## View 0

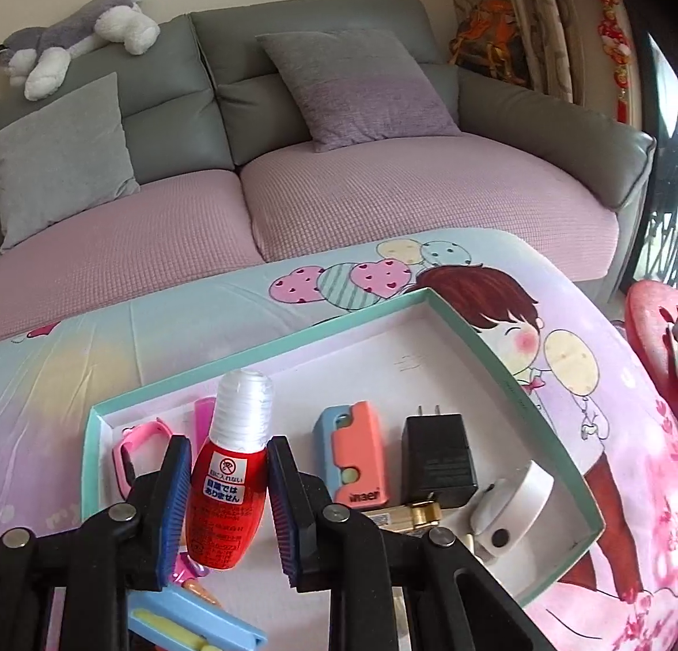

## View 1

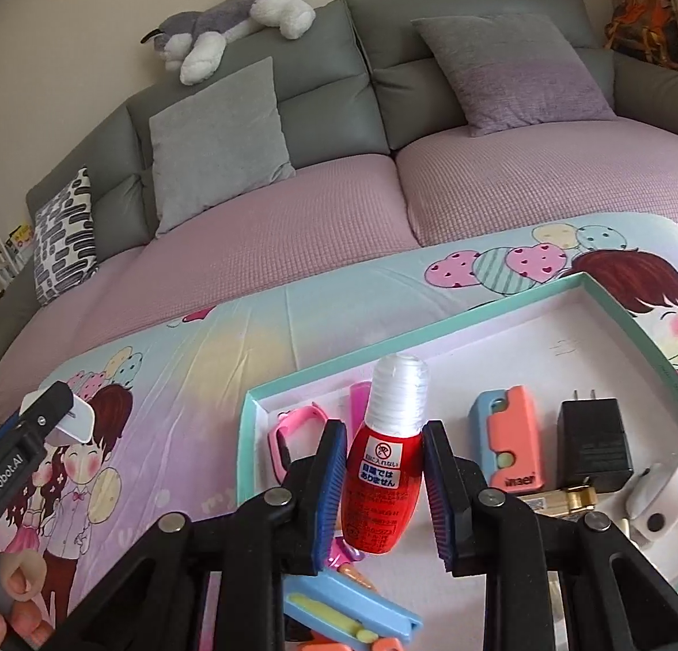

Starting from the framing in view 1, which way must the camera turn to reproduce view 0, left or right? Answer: right
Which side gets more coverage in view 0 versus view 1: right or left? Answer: right
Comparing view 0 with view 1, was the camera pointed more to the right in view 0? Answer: yes
